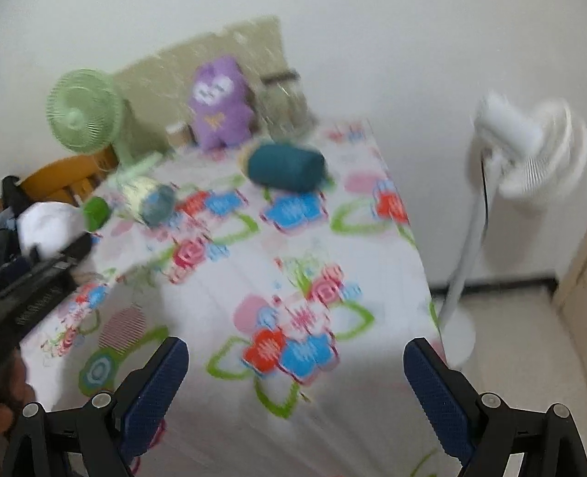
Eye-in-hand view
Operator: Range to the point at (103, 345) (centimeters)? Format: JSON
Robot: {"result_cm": 22.1}
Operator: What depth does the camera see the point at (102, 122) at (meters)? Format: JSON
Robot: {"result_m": 0.490}
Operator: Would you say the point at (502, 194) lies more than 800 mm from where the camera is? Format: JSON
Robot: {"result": false}
